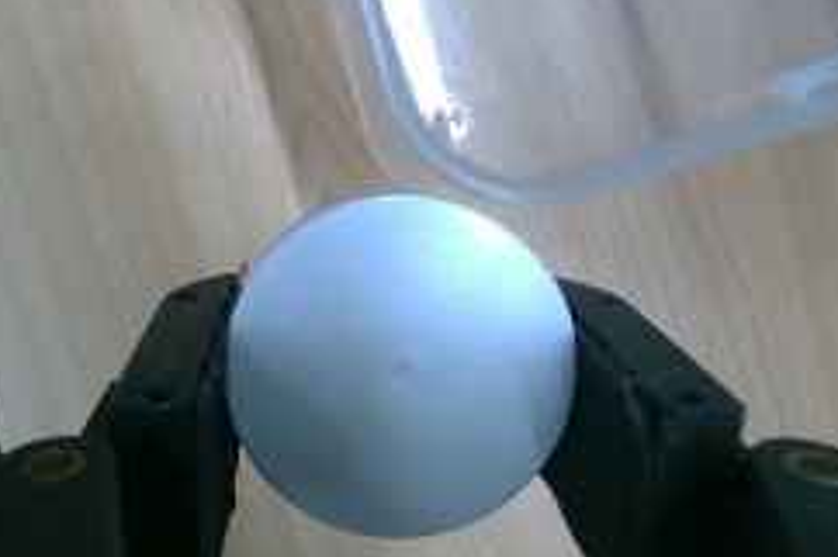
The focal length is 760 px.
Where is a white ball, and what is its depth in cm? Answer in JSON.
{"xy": [403, 361], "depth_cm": 8.5}
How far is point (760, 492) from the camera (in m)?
0.065
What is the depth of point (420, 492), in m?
0.086
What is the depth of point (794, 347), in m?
0.261
